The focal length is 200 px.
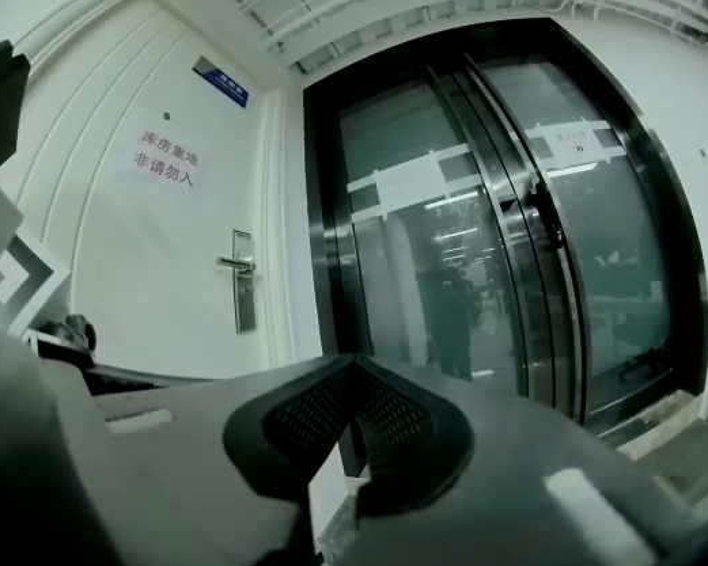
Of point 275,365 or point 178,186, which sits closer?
point 178,186

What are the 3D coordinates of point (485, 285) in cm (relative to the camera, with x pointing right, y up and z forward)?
(53.7, -2.3, 74.9)

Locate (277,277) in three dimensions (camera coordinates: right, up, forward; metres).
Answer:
(-0.277, 0.016, 0.725)

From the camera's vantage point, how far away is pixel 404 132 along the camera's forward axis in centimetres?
90.6

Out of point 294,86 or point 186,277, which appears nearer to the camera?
point 186,277

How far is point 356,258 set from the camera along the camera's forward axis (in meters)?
0.997

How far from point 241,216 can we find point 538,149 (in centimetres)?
130.7

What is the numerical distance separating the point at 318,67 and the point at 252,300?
1.746 metres

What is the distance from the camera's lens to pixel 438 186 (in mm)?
832

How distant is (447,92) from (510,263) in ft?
3.232

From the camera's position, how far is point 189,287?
18.64 inches

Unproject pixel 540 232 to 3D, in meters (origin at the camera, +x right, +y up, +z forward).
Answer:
(0.763, 0.183, 0.638)

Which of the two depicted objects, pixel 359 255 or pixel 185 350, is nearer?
pixel 185 350

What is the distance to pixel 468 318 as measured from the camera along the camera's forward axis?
78.1 centimetres

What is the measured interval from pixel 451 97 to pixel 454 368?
137.5 cm

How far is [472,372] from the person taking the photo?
2.522 feet

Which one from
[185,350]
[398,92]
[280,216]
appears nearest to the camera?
[185,350]

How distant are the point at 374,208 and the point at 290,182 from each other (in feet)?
1.441

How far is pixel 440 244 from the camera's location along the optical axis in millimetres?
832

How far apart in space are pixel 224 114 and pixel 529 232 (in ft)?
4.357

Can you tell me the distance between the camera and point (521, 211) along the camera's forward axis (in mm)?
672

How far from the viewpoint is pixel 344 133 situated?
41.97 inches

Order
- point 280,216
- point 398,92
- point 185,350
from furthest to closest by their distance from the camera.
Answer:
point 398,92, point 280,216, point 185,350
